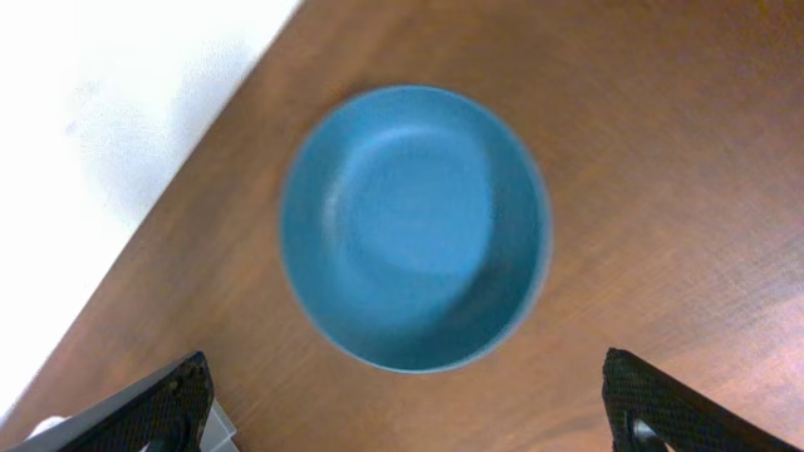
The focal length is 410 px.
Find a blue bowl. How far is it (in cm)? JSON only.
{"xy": [417, 231], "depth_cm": 32.9}
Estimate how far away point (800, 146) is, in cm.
24.0
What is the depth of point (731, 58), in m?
0.250
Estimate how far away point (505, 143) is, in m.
0.267
